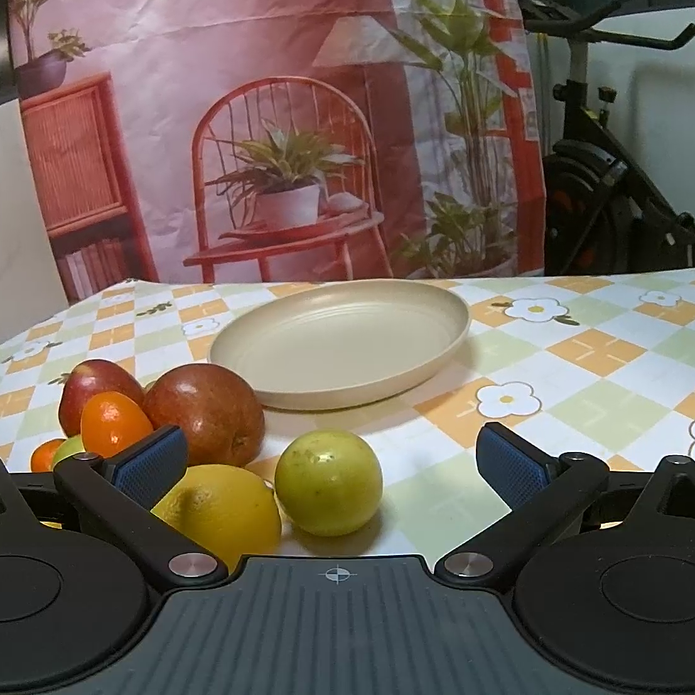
<question>Poking the red apple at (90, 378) so it moves toward the image's vertical centre line: right or left side?</question>
<answer>left</answer>
<question>After a left-right flip of the picture, where would the red apple sit relative to the green fruit at (327, 481): left or right?</question>
<answer>right</answer>
